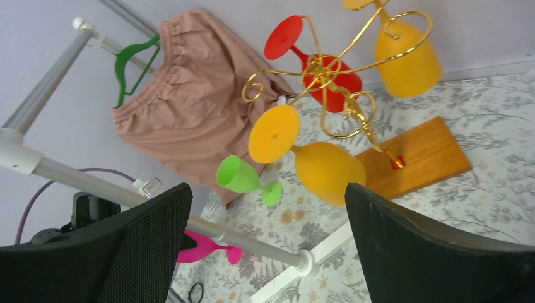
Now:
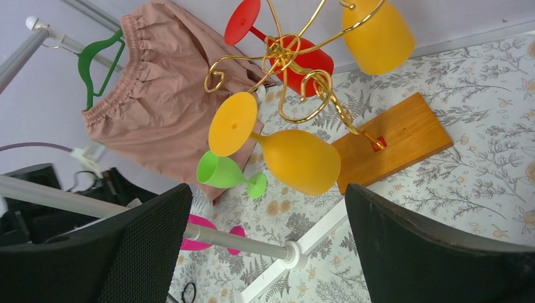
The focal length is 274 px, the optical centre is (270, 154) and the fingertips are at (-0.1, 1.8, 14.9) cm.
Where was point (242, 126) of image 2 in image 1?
[284, 136]
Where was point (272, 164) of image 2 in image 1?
[304, 174]
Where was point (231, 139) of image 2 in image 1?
[271, 148]
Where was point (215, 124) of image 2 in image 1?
[255, 132]
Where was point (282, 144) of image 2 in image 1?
[315, 156]
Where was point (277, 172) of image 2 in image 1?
[308, 182]
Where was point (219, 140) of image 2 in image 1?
[259, 148]
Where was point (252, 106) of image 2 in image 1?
[294, 119]
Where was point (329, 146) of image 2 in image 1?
[356, 161]
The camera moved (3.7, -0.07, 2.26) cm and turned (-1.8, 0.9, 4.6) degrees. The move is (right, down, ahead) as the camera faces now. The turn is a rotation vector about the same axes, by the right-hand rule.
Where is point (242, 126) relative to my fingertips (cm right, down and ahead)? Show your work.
In image 1: (284, 136)
Lens distortion: small
Corrected for the turn = (284, 136) rotated by (1.8, -0.9, -4.6) degrees = (278, 126)
Disparity in x = 278 - 242 = 36 px
Pixels from centre = 278 - 270 = 8 px
Depth = (focal length * move right - pixels from centre * move ahead) / disparity = (274 * 3.7 - 8 * 2.26) / 36 = (1013.8 - 18.08) / 36 = 995.72 / 36 = 27.7 cm
Right of the camera = (x - centre x) * depth / focal length = (242 - 270) * 27.7 / 274 = -2.8 cm
Down from the camera = (y - centre y) * depth / focal length = (126 - 154) * 27.7 / 274 = -2.8 cm
Offset = (right, down, depth) - fingertips = (-2.8, -2.8, 27.7) - (-0.1, 1.8, 14.9) = (-2.7, -4.6, 12.8) cm
Between the fingers? no
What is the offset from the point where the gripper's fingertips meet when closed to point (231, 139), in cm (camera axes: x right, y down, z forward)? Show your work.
In image 1: (271, 148)
Lens distortion: small
Corrected for the turn = (271, 148) rotated by (1.8, -0.9, -4.6) degrees = (266, 139)
Disparity in x = 266 - 231 = 35 px
Pixels from centre = 266 - 270 = -4 px
Depth = (focal length * move right - pixels from centre * move ahead) / disparity = (274 * 3.7 - (-4) * 2.26) / 35 = (1013.8 - (-9.04)) / 35 = 1022.84 / 35 = 29.2 cm
Right of the camera = (x - centre x) * depth / focal length = (231 - 270) * 29.2 / 274 = -4.2 cm
Down from the camera = (y - centre y) * depth / focal length = (139 - 154) * 29.2 / 274 = -1.6 cm
Offset = (right, down, depth) - fingertips = (-4.2, -1.6, 29.2) - (-0.1, 1.8, 14.9) = (-4.1, -3.4, 14.3) cm
Between the fingers? no
